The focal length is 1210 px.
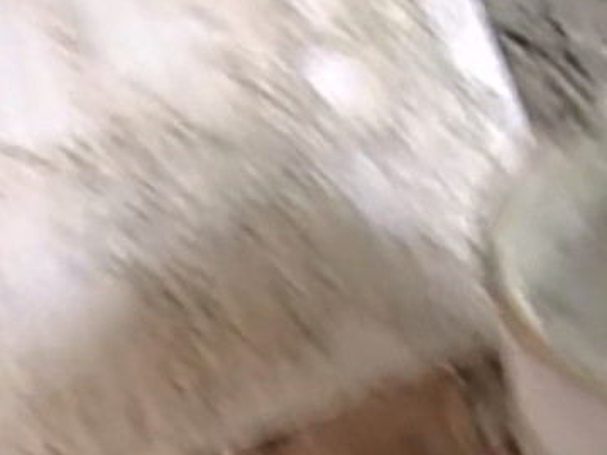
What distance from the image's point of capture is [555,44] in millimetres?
1316

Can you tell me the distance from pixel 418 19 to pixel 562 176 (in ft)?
0.721

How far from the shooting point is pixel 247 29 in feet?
2.926

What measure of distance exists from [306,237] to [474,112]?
170mm

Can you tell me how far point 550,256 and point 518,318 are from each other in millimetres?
125

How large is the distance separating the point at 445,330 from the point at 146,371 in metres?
0.220

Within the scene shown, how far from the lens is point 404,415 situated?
829mm

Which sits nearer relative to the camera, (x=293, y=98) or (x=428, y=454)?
(x=428, y=454)

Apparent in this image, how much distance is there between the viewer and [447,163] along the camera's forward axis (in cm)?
92.1

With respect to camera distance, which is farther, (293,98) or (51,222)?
(293,98)

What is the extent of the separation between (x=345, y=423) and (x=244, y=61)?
0.272 metres

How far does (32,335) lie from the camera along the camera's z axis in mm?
800

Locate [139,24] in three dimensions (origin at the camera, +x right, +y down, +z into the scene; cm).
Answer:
(-11.7, -14.5, 86.1)

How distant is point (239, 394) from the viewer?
826mm

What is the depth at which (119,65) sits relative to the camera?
2.802ft

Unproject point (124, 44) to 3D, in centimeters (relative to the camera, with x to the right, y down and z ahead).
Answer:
(-12.7, -13.0, 85.5)

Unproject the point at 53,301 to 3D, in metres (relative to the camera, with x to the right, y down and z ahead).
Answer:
(-0.165, 0.049, 0.807)

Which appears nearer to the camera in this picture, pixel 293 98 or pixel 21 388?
pixel 21 388

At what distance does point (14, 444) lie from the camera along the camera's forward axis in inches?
30.87

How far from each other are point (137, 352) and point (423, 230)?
0.233 meters

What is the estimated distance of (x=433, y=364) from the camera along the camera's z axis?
2.832 feet
